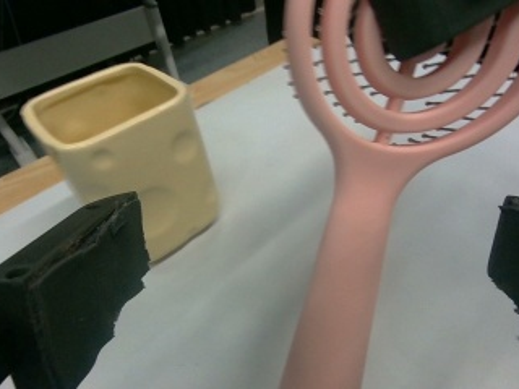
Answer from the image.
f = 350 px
(1) If this photo were mirrored horizontally, which would appear on the left, the pink hairbrush or the cup?
[A] the cup
[B] the pink hairbrush
Solution: [B] the pink hairbrush
(2) If one person said the cup is left of the pink hairbrush and another said the pink hairbrush is left of the cup, which claim would be wrong, the first claim or the second claim?
[A] the first claim
[B] the second claim
Solution: [B] the second claim
